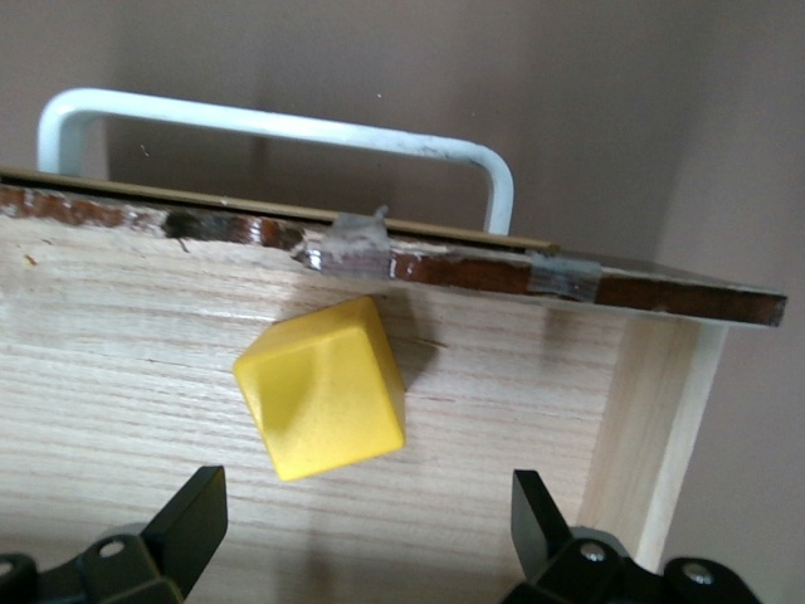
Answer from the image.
1. In the end effector's frame, what displacement reaches the yellow block seen at (325, 386)? Tell me briefly.
1.7 cm left, 3.0 cm up and 0.9 cm forward to get there.
